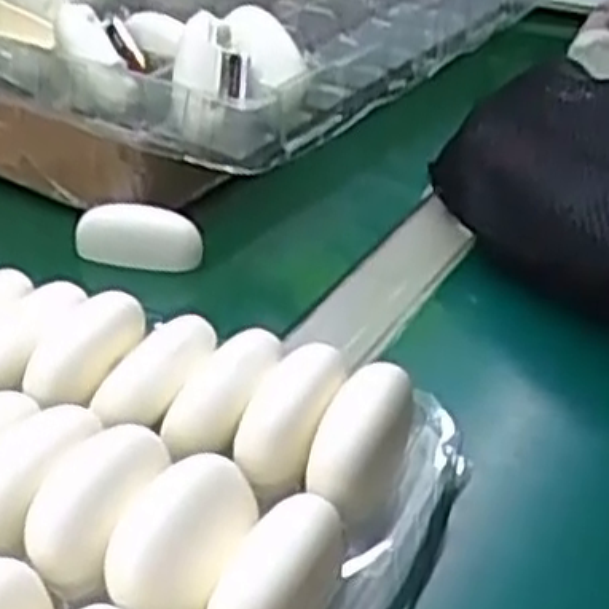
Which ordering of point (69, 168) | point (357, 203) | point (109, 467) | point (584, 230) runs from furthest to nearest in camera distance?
point (357, 203) → point (69, 168) → point (584, 230) → point (109, 467)

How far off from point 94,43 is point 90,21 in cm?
1.9

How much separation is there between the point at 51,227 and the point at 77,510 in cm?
30.8

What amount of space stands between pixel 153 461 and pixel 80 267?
0.24m

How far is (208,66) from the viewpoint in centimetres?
56.4

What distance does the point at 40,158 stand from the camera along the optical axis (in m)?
0.61

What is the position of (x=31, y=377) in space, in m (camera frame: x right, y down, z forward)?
(-0.105, 0.028, 0.406)

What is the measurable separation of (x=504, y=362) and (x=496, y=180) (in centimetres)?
9.0

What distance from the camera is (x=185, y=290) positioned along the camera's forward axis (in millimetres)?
584

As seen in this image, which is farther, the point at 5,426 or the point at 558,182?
the point at 558,182

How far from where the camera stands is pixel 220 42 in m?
0.57

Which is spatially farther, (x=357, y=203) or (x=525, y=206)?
(x=357, y=203)

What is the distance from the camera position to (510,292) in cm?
54.7

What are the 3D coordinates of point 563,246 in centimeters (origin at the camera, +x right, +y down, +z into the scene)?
(12.0, -2.6, 52.0)

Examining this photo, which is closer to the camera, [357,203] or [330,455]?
[330,455]

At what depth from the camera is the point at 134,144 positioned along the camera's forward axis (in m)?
0.57

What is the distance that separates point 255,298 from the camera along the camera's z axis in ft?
2.11

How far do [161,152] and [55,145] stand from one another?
78 millimetres

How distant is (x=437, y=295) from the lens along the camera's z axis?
1.820 ft

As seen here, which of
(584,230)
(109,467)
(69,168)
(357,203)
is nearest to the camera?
(109,467)

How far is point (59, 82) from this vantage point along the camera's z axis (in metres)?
0.60

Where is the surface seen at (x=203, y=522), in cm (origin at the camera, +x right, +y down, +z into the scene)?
(-3.3, 7.2, 34.9)

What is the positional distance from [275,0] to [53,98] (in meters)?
0.19
